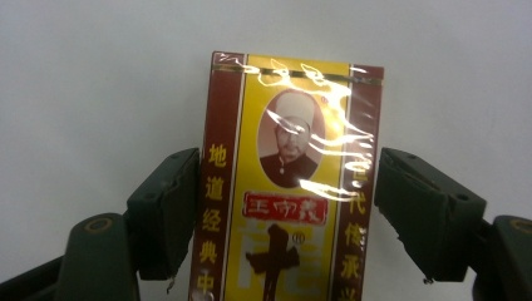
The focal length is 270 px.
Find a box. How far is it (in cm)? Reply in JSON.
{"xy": [286, 159], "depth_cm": 8.0}
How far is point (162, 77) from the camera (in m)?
0.118
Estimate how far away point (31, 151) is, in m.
0.119
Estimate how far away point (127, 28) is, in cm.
11.8
